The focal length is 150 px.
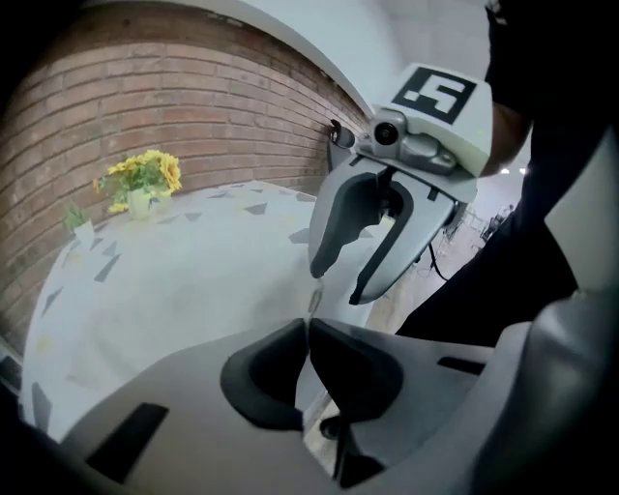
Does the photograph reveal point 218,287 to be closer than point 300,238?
Yes

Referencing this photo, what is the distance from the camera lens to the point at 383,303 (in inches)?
46.10

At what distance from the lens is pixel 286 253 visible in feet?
0.731

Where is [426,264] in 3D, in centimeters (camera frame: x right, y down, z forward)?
(171.1, 24.4, 176.4)

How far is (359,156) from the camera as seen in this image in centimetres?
12.5

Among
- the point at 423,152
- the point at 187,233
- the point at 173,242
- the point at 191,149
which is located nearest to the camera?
the point at 423,152

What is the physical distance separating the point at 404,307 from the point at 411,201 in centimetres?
143.9

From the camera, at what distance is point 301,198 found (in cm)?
46.7

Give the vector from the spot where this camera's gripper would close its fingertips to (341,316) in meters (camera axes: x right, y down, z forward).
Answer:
(0.029, 0.022, 0.038)

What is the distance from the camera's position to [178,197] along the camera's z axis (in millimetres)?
381

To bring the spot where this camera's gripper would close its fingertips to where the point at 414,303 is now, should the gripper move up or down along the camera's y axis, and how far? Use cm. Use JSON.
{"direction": "down", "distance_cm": 49.0}

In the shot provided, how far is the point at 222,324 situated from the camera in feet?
0.393

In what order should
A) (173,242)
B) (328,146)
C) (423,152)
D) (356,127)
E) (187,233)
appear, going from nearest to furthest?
1. (423,152)
2. (173,242)
3. (187,233)
4. (328,146)
5. (356,127)

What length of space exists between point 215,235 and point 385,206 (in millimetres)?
268

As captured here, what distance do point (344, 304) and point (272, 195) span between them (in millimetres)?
416

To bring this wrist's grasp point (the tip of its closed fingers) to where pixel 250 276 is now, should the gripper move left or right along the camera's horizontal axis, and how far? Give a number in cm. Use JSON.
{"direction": "left", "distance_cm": 7.9}

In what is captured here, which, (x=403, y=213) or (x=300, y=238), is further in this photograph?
(x=300, y=238)

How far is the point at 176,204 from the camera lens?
33.8 centimetres

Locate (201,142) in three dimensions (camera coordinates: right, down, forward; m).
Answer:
(-0.366, -0.364, 0.373)

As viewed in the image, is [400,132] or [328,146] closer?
[400,132]

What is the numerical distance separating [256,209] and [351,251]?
25.4 cm

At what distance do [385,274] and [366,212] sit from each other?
0.073 meters

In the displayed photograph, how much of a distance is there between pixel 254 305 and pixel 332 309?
8.4 centimetres

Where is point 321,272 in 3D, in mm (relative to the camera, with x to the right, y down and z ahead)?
(11, 20, 118)

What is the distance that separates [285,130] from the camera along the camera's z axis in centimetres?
62.0

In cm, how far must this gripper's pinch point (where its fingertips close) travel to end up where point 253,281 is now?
9.5

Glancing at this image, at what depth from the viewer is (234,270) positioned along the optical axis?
179 mm
